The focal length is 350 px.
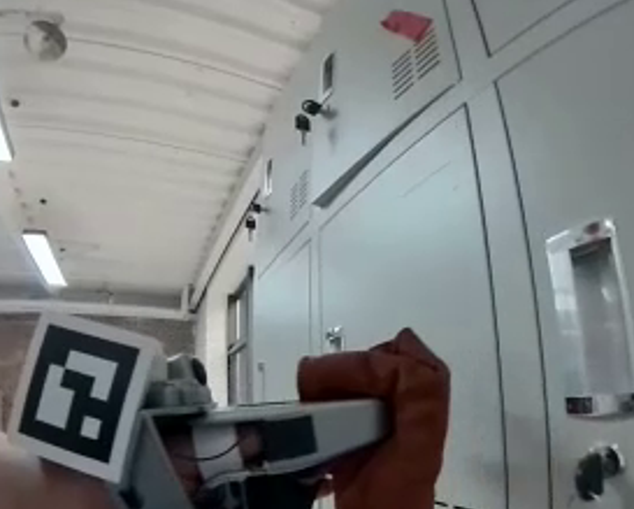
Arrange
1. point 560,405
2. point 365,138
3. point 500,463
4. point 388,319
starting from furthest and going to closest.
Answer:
point 365,138 > point 388,319 > point 500,463 > point 560,405

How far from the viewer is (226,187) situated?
3.09m

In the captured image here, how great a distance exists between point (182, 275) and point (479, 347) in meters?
4.83

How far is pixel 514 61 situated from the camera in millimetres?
246

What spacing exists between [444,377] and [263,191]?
0.72 m

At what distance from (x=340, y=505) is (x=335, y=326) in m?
0.25

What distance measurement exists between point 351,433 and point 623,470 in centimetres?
14.4

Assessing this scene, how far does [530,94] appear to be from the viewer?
0.741 ft

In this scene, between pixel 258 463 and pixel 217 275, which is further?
pixel 217 275

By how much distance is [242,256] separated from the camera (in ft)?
12.34

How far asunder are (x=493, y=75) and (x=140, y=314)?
16.823ft

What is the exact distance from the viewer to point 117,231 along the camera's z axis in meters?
3.48

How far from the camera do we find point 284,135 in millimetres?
764

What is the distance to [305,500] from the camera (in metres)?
0.18

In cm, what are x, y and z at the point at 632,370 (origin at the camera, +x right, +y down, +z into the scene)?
(15.2, 4.5, 12.1)

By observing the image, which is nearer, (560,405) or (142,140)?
(560,405)

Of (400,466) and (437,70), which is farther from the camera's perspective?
(437,70)

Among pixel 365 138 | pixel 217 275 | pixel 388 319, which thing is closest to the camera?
pixel 388 319

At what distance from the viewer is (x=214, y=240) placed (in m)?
3.90

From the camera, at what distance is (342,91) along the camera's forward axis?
51.0 cm

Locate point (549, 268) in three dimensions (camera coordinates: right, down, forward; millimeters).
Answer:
(134, 1, 182)

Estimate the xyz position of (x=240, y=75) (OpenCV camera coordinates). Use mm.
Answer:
(-449, -1022, 2081)

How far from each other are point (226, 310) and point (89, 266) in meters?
1.73
